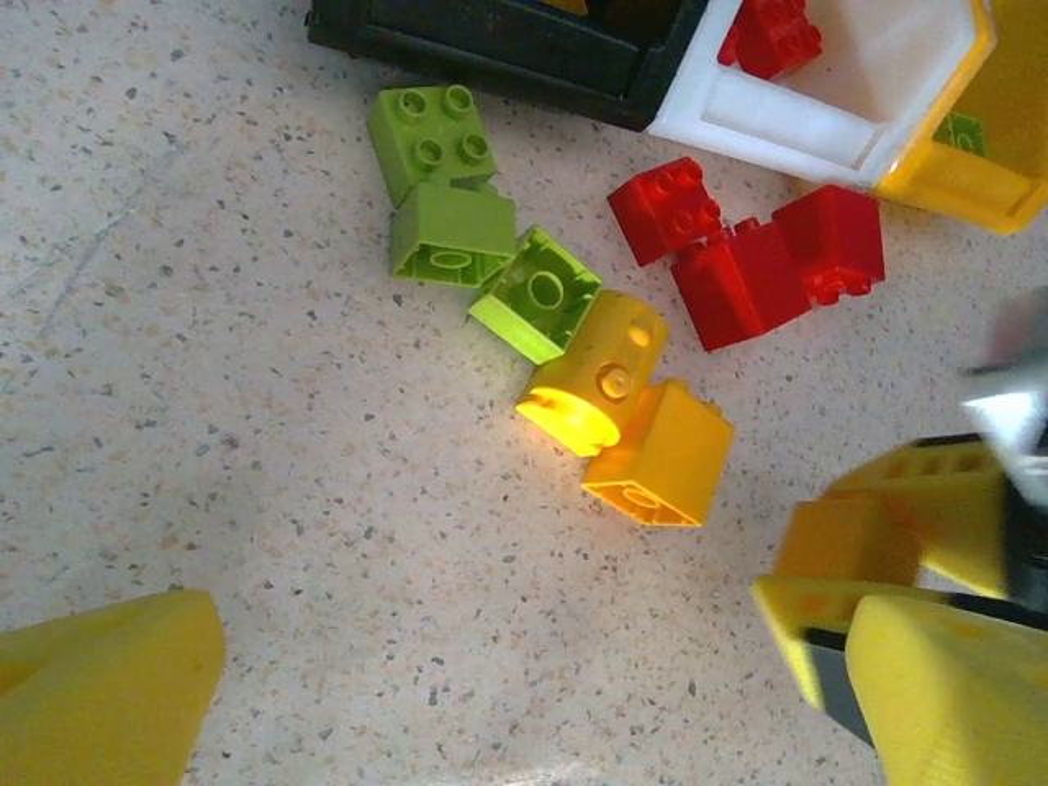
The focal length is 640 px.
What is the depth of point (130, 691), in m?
0.075
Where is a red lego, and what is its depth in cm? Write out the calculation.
Pixel: (664, 208)
Endpoints: (623, 229), (704, 190)
Apparent span = √((704 − 623)² + (229 − 190)²) = 90 px
Real span ≈ 3.5 cm
Depth = focal length × real span ÷ apparent span = 640 × 3.5 ÷ 90 = 24.9 cm
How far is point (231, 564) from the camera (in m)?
0.175
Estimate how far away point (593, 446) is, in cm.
21.8
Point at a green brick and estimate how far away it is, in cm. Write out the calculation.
Pixel: (428, 131)
Endpoints: (377, 154), (480, 121)
Apparent span = √((480 − 377)² + (154 − 121)²) = 108 px
Real span ≈ 3.5 cm
Depth = focal length × real span ÷ apparent span = 640 × 3.5 ÷ 108 = 20.7 cm
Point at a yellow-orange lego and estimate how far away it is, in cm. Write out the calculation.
Pixel: (660, 475)
Endpoints: (632, 517), (701, 402)
Apparent span = √((701 − 632)² + (517 − 402)²) = 134 px
Real span ≈ 4.7 cm
Depth = focal length × real span ÷ apparent span = 640 × 4.7 ÷ 134 = 22.4 cm
